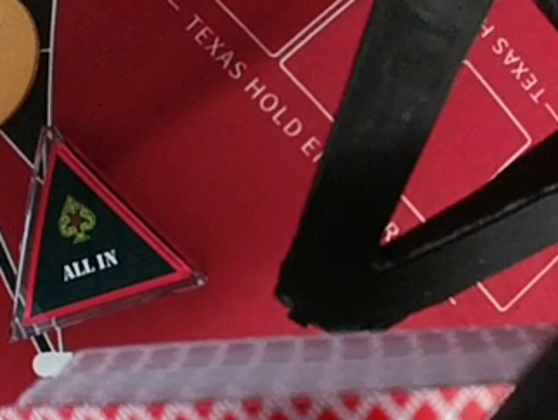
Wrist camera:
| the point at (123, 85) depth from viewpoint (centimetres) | 18 |
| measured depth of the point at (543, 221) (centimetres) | 8 |
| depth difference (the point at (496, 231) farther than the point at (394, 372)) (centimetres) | 4 |
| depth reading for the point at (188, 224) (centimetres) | 18 |
